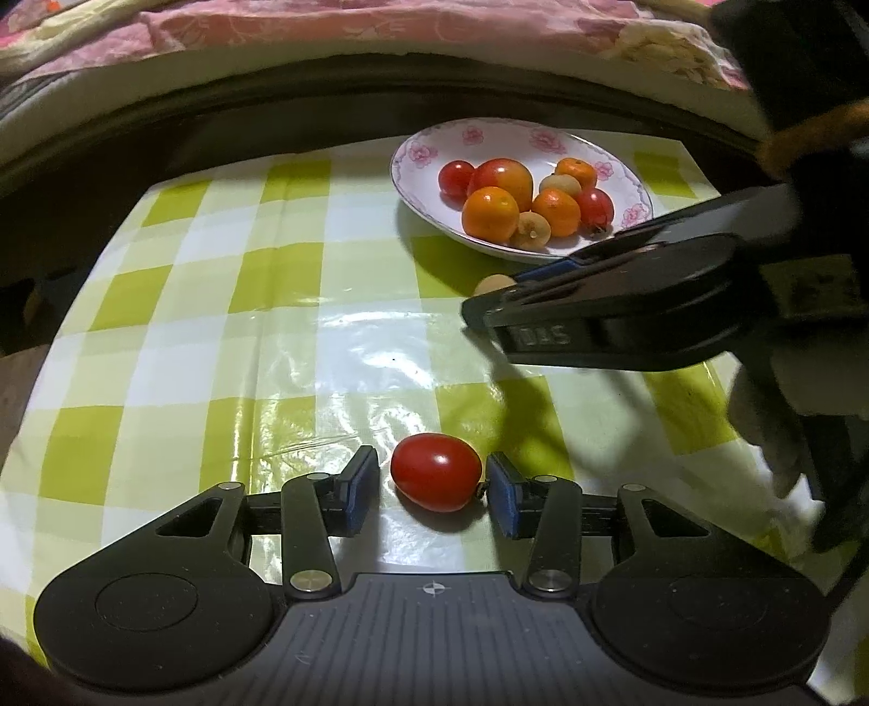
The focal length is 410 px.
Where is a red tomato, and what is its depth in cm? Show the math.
Position in the image: (435, 469)
Edge pixels: (393, 454), (475, 487)
Span in pixels = sqrt((475 - 393)^2 + (487 - 454)^2) = 88 px
True span: about 3.1 cm
Depth = focal length * true span / span in pixels = 410 * 3.1 / 88 = 14.4 cm
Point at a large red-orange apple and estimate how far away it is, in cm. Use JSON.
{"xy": [502, 172], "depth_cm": 22.4}
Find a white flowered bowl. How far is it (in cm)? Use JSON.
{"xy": [475, 140], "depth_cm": 29.4}
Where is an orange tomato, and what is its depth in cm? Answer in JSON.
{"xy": [553, 204], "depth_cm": 22.8}
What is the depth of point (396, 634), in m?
0.049
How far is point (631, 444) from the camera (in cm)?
17.7
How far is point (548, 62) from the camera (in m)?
0.266
